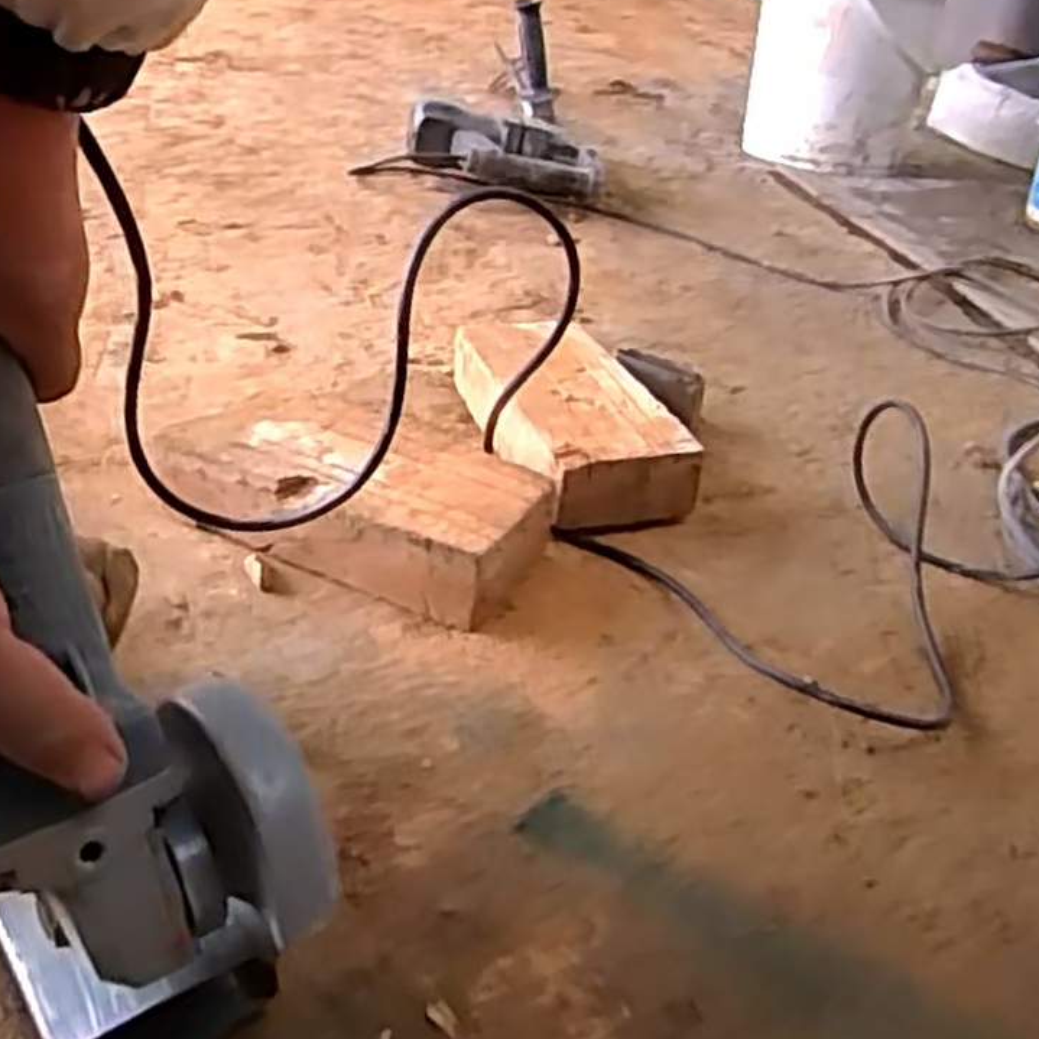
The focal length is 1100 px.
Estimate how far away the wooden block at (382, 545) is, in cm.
69.9
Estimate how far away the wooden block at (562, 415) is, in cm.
83.8
